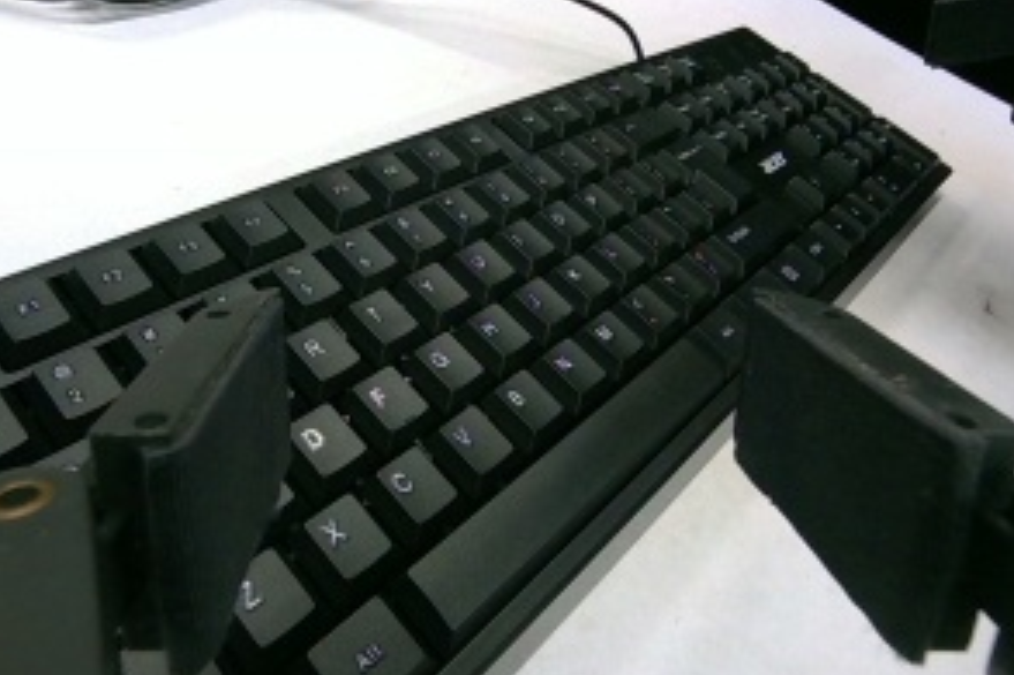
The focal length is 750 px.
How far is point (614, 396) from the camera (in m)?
0.193
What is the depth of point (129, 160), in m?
0.229
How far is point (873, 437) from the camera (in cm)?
7.6
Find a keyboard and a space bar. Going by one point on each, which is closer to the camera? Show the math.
Keyboard: at (517, 264), depth ~ 21.6 cm
Space bar: at (465, 576), depth ~ 14.9 cm
Compare the depths: 14.9 < 21.6
Closer to the camera: space bar
